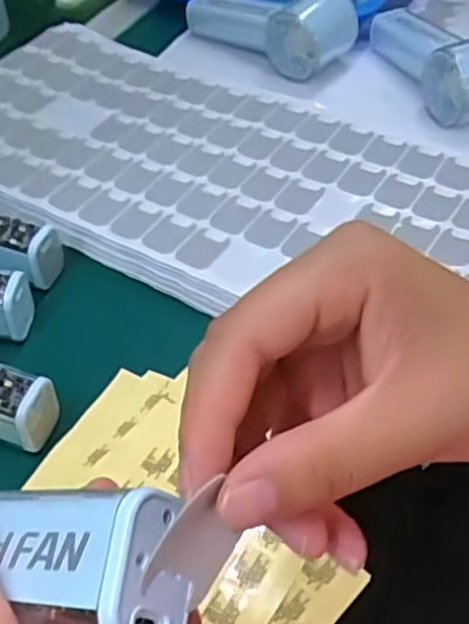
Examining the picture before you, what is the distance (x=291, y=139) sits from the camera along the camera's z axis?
0.503m

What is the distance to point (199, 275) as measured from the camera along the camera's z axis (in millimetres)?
409

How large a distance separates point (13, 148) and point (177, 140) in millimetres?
123

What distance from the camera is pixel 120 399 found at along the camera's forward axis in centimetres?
37.3

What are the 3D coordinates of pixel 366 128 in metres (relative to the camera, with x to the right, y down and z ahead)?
(0.095, -0.131, 0.501)

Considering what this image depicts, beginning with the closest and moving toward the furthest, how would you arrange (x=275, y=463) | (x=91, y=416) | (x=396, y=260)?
(x=275, y=463), (x=396, y=260), (x=91, y=416)

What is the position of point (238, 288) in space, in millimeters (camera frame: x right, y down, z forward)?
(2, -13, 395)

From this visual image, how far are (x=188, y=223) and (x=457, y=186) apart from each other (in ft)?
0.582

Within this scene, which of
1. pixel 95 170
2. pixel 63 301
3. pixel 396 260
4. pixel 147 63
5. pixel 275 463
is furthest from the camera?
pixel 147 63

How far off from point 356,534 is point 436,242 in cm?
26.4

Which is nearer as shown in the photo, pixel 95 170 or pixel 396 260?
pixel 396 260

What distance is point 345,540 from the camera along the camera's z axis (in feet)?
0.610

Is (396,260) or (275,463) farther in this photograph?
(396,260)

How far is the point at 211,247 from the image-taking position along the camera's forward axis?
42.4 centimetres

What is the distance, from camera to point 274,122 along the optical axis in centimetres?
51.3

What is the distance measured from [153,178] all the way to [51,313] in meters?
0.121

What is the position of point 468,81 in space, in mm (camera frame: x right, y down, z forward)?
(169, -166, 505)

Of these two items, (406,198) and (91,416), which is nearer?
(91,416)

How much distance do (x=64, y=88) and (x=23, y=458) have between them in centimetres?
34.3

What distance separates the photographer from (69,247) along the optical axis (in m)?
0.457

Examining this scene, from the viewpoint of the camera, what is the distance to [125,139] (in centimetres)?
50.7

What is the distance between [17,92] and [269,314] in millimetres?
467

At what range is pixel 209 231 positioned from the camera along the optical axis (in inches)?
17.13
